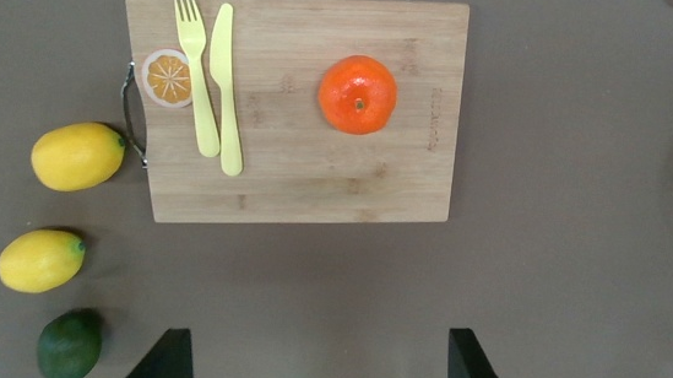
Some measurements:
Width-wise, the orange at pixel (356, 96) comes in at 72 mm.
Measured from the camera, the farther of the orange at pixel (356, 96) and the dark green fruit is the dark green fruit.
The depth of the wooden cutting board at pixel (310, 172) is 515 mm.
